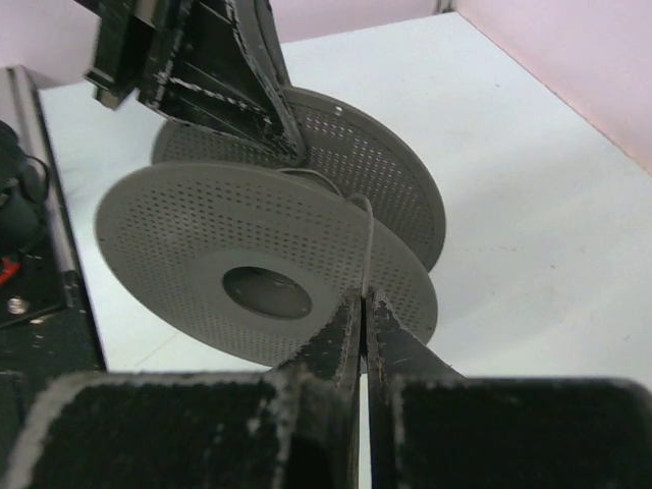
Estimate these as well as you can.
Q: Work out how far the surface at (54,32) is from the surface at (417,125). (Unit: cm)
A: 51.2 centimetres
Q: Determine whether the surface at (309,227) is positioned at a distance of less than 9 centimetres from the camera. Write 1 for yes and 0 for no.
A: 0
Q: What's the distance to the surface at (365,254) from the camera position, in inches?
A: 8.0 inches
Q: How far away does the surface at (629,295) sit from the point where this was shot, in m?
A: 0.461 metres
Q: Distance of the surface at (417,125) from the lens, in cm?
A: 61.5 centimetres
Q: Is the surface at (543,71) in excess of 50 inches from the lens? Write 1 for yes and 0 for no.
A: 0
